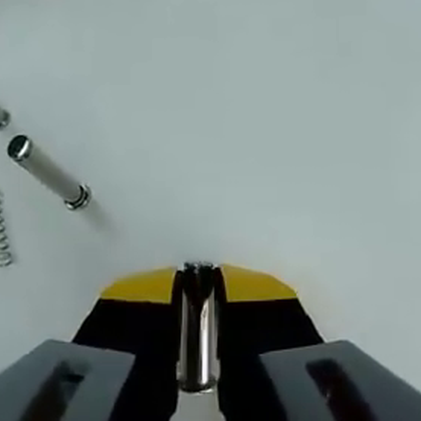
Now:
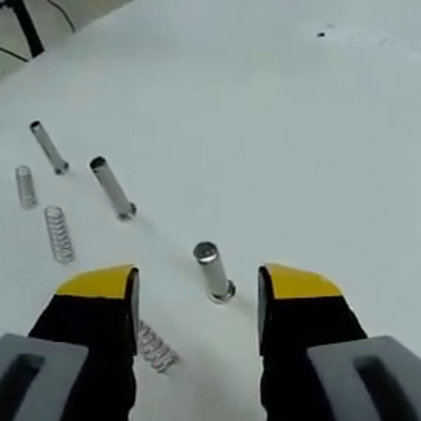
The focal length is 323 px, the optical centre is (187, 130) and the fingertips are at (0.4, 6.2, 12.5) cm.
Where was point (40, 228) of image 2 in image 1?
out of view
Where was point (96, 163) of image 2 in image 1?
[17, 146]
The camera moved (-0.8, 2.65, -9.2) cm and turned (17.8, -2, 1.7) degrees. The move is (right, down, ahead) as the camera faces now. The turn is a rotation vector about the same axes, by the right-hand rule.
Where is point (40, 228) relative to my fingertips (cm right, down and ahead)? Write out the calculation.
Same point in image 1: out of view, so can't triangulate
Depth ≈ 25.3 cm
Right of the camera ≈ -12.9 cm
Down from the camera ≈ 8.6 cm
From the fingertips = (right, down, depth) - fingertips = (-12.9, 8.6, 25.3) - (0.4, 6.2, 12.5) = (-13.3, 2.4, 12.8) cm
Is that point where the fingertips would close? no
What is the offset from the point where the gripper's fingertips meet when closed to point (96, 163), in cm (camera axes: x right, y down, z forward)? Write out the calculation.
Same point in image 1: (17, 146)
Lens distortion: large, but it has little effect on this depth
Without the rotation = (17, 146) rotated by (-17.8, 2, -1.7) degrees = (22, 256)
Shift in y = 256 - 163 = 93 px
Pixels from centre = 256 - 130 = 126 px
Depth = (focal length * move down - pixels from centre * move ahead) / shift = (323 * 2.65 - 126 * (-9.2)) / 93 = (855.95 - (-1159.2)) / 93 = 2015.15 / 93 = 21.7 cm
Right of the camera ≈ -6.3 cm
Down from the camera ≈ 2.3 cm
From the fingertips = (right, down, depth) - fingertips = (-6.3, 2.3, 21.7) - (0.4, 6.2, 12.5) = (-6.7, -3.9, 9.2) cm
Is that point where the fingertips would close? no
